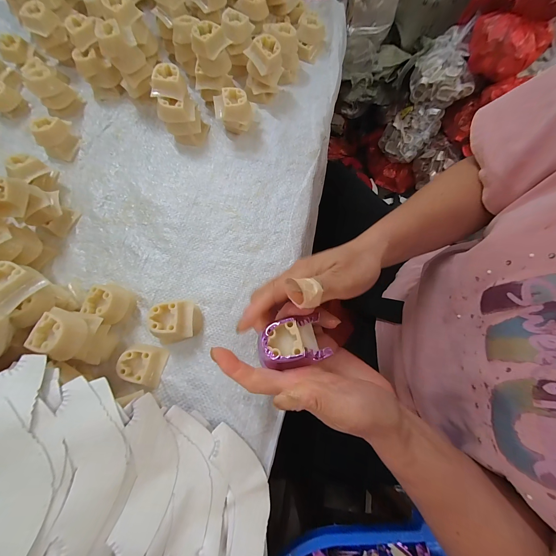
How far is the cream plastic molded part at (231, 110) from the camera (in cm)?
32.4
